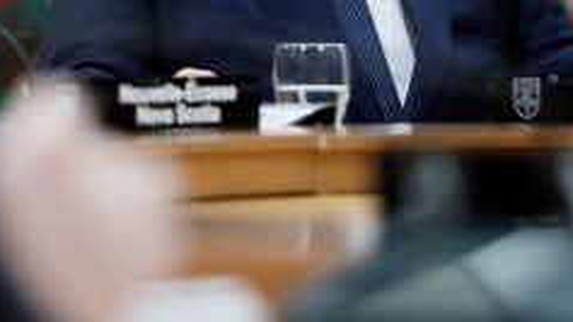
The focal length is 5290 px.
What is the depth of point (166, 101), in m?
6.021
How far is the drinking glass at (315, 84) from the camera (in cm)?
648.8
